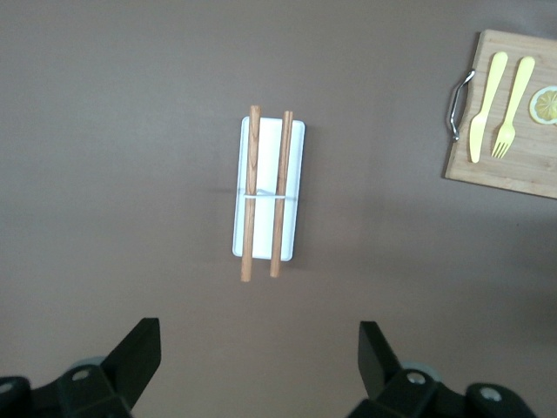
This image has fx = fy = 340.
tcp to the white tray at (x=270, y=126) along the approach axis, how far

409 mm.

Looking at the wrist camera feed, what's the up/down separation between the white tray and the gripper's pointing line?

Up: 169 mm.

